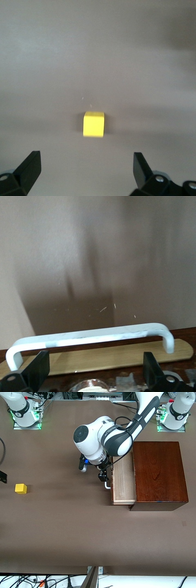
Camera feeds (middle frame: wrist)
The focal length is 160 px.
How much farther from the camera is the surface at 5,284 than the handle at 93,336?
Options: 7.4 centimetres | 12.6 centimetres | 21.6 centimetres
12.6 centimetres
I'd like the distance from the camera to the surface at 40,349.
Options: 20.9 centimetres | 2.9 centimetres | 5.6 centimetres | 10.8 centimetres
20.9 centimetres
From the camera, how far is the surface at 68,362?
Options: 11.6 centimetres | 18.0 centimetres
18.0 centimetres
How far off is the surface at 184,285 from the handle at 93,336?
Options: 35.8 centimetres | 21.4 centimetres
21.4 centimetres
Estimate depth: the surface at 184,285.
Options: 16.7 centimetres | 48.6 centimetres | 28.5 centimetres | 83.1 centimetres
28.5 centimetres
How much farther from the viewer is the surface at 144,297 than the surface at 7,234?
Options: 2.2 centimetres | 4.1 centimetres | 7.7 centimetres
4.1 centimetres
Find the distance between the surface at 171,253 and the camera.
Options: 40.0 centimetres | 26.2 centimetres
26.2 centimetres
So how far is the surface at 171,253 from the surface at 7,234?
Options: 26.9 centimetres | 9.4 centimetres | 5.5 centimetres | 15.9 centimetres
26.9 centimetres
